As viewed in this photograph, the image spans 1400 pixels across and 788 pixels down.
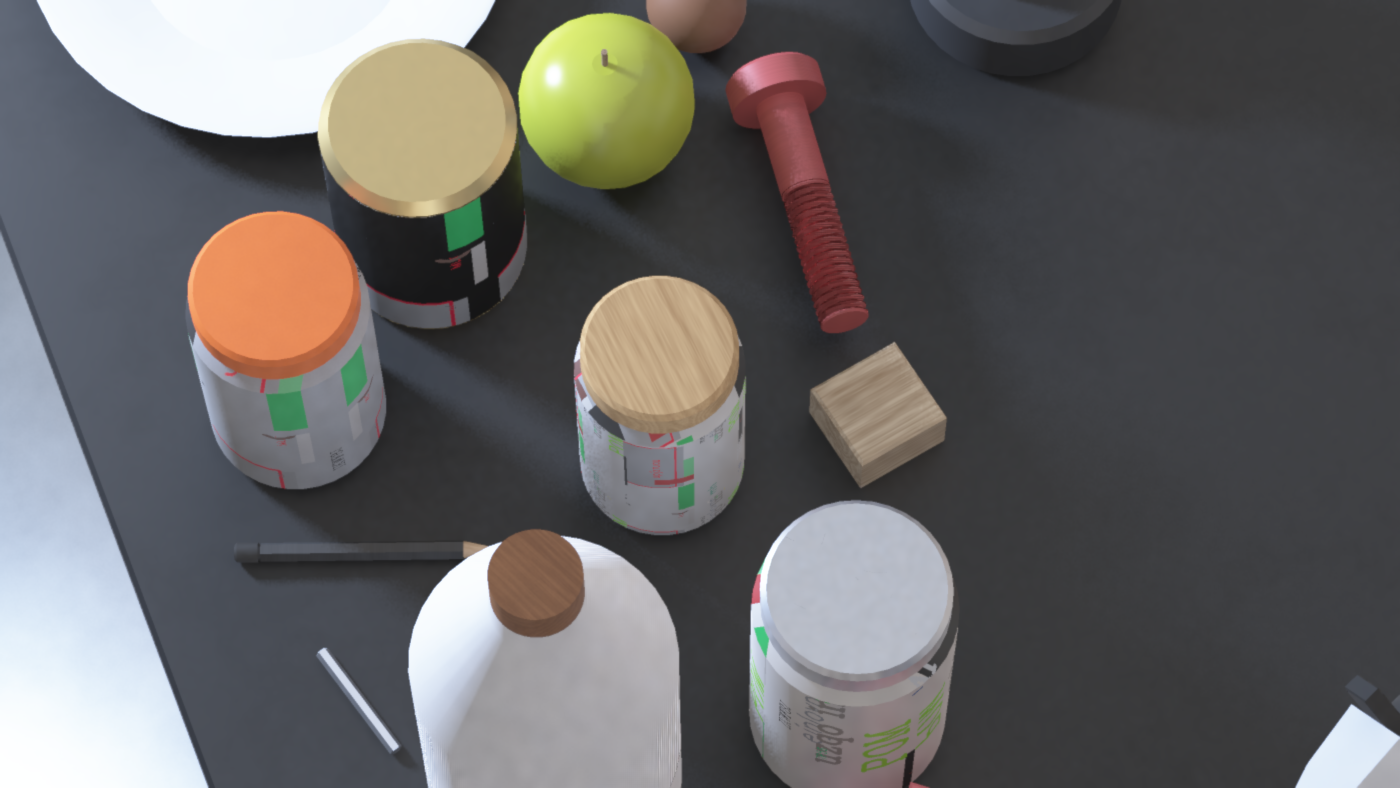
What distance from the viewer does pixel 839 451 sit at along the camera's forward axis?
5.869 feet

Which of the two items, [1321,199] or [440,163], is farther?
[1321,199]

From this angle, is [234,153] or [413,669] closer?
[413,669]

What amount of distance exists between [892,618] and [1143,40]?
34.5 cm

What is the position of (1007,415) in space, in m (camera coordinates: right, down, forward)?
(0.119, 0.008, 1.801)

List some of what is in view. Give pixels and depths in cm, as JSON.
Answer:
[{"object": "bolt", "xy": [801, 177], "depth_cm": 181.0}, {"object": "jar", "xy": [660, 405], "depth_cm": 168.1}]

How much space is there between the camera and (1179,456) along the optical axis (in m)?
1.79

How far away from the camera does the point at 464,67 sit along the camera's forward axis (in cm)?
173.8

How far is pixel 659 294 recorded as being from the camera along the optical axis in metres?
1.70

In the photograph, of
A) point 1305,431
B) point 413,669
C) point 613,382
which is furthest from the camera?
point 1305,431

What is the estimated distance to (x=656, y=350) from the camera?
1689 mm

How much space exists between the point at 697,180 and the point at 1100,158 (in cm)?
16.0

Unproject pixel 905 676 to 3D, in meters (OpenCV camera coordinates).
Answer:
(0.072, 0.098, 1.625)

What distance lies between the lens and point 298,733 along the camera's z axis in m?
1.75

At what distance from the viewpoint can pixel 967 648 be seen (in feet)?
5.79

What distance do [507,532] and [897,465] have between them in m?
0.15

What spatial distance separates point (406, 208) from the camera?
1717 millimetres

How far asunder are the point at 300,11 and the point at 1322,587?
0.47 meters
